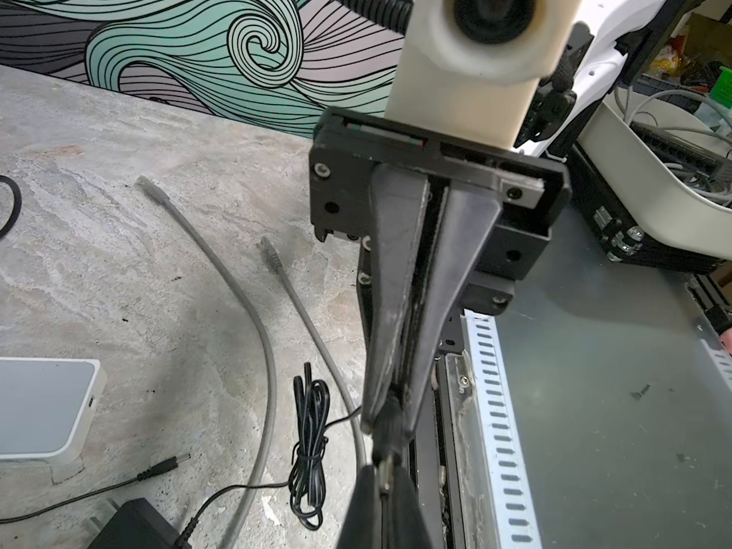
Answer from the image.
I want to know how far point x=213, y=74 is from the camera. 610 mm
Relative to the camera, is point x=168, y=39 farther off than point x=667, y=448? yep
Distance of point x=498, y=270 from the lens? 165 mm
What's the depth of point x=96, y=47 in this frame? 586 mm
Straight-line distance, point x=444, y=452 to point x=213, y=74? 621 mm
Report the depth value at point x=444, y=452. 342 mm
What's the camera depth reading for point x=263, y=76? 610 mm
